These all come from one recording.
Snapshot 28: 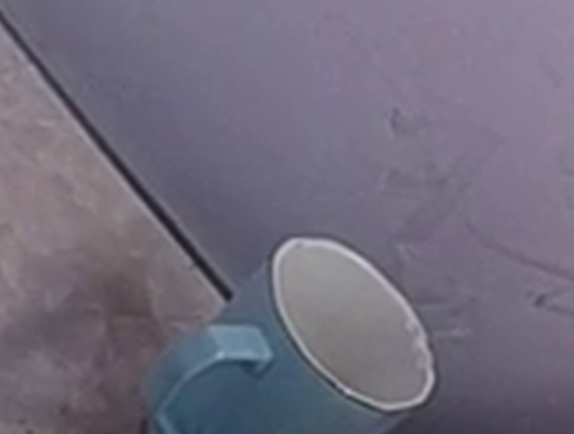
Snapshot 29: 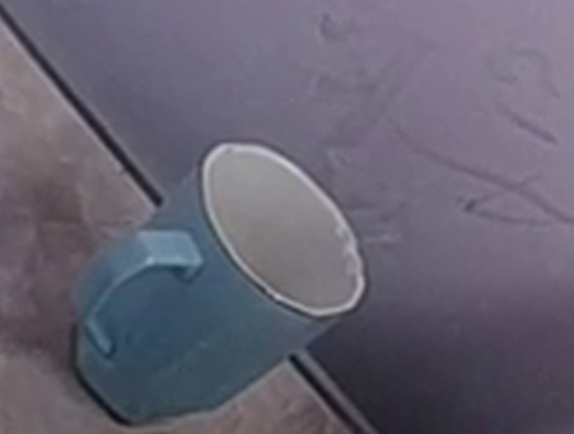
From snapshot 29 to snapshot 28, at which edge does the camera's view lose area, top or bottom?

Bottom

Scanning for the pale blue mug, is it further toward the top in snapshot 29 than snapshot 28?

Yes

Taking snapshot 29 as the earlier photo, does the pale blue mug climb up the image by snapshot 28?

No

